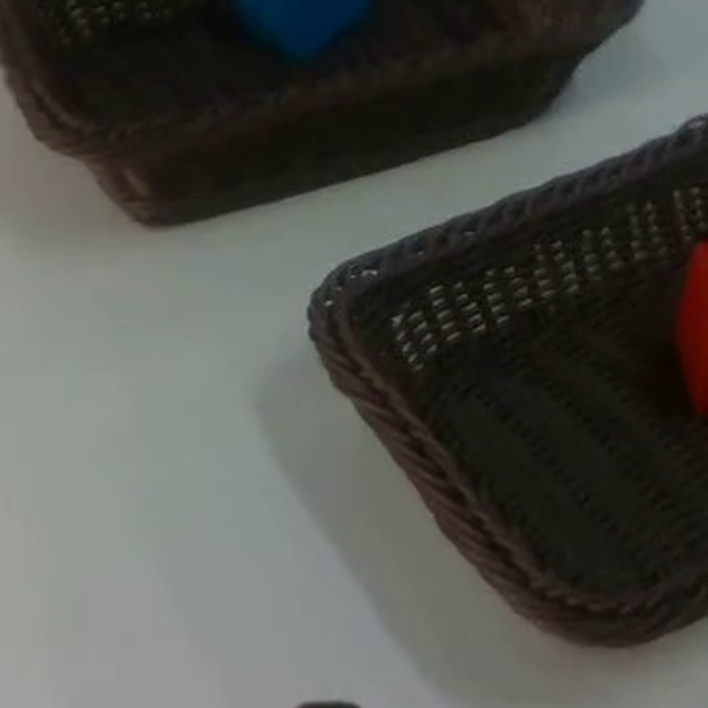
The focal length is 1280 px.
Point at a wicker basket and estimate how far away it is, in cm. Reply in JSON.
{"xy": [136, 69], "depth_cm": 65.8}
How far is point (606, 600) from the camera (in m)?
0.393
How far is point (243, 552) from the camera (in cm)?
48.3
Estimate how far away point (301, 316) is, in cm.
56.5
